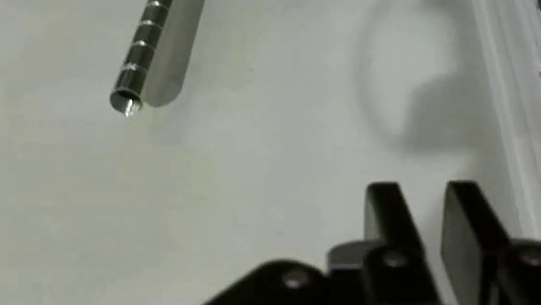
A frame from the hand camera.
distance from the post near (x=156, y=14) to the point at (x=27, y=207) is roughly 0.191 m
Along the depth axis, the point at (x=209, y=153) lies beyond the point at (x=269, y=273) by 0.372 m.
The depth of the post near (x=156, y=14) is 0.560 m.
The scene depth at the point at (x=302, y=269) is 0.125 m.
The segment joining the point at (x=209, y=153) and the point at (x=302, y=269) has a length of 0.373 m.
